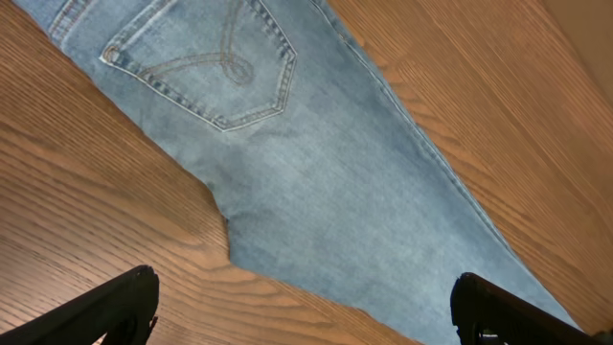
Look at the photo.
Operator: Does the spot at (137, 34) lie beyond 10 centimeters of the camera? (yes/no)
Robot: Yes
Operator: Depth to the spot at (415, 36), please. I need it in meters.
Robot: 0.38 meters
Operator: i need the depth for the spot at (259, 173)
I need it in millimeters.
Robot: 325 millimeters
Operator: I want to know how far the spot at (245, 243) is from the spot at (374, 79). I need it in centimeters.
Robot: 24 centimeters
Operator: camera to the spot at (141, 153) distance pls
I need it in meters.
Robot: 0.29 meters
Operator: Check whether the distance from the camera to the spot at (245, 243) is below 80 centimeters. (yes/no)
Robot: Yes
